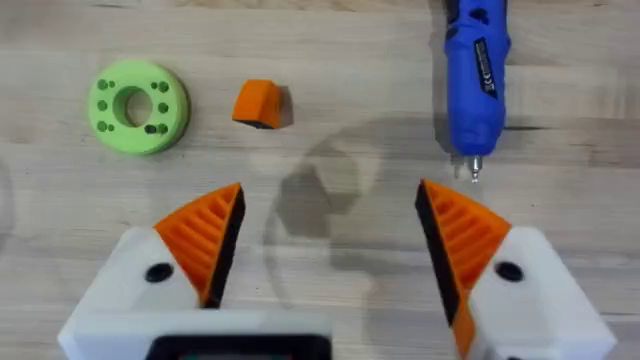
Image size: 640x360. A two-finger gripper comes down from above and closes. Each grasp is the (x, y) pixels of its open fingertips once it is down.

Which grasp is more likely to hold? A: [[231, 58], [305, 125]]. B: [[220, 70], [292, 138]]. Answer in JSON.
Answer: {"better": "B", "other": "slips"}

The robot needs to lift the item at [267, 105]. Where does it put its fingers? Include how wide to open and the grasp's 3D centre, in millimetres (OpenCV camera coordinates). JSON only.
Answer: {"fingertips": [[230, 101], [283, 103]], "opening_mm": 43, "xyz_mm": [-54, -58, 294]}

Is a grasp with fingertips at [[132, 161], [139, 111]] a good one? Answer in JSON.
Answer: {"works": true}

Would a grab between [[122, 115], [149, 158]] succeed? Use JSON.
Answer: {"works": false, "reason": "finger_hits_object"}

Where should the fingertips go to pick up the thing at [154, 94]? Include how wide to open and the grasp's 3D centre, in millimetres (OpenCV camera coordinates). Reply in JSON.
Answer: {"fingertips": [[143, 107], [154, 53]], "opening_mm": 53, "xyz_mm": [-168, -90, 349]}

